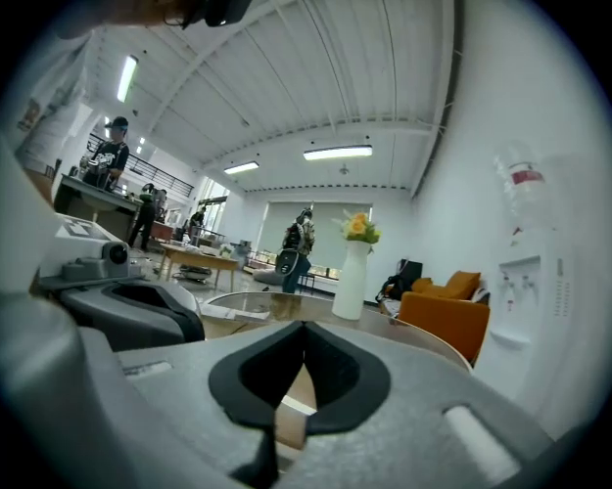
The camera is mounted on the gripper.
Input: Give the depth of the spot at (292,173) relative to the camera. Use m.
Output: 3.832 m.
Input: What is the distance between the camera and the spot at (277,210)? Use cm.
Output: 488.9 cm.
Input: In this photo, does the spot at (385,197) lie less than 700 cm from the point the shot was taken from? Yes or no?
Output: Yes.
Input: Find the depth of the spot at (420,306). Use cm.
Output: 78.9 cm.
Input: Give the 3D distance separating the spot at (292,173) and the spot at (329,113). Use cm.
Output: 216.6 cm.
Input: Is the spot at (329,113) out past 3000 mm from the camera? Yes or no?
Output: No.
